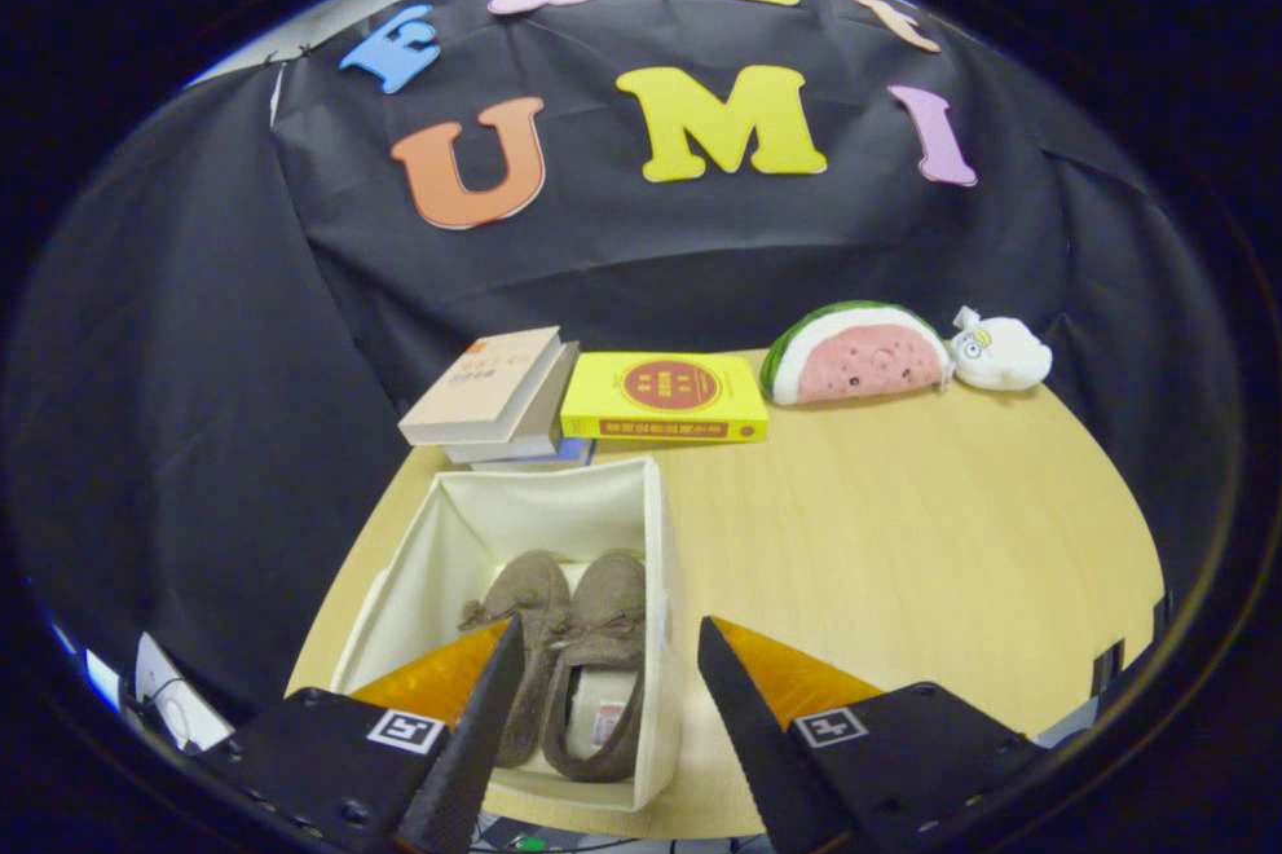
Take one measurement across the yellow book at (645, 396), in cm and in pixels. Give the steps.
Actual span ≈ 26.6 cm
Edge pixels: (567, 394), (762, 399)
Span in pixels = √((762 - 567)² + (399 - 394)²) = 195 px
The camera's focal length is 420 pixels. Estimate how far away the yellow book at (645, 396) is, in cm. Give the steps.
Depth = focal length × actual span / span in pixels = 420 × 26.6 / 195 = 57.3 cm
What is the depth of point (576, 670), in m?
0.296
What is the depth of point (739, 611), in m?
0.337
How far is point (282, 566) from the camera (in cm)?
64.7
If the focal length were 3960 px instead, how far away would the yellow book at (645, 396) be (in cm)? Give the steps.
Depth = focal length × actual span / span in pixels = 3960 × 26.6 / 195 = 540.2 cm
